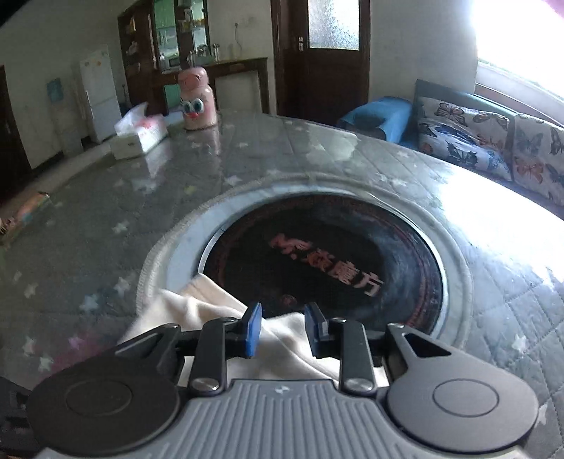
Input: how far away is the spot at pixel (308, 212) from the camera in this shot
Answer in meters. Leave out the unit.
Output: 0.298
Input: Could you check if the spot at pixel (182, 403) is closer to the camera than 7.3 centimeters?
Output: yes
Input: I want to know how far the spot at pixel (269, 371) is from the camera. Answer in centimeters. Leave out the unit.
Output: 14.3
